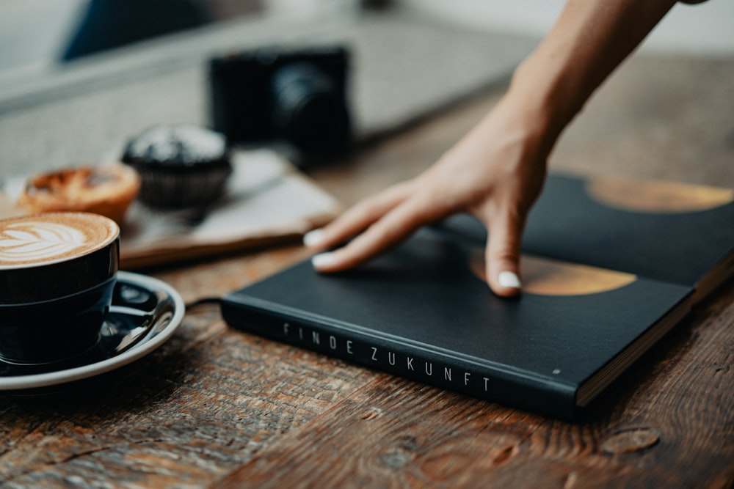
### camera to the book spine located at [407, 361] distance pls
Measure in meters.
0.575

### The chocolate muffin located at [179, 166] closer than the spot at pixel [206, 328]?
No.

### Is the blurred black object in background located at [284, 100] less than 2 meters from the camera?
Yes.

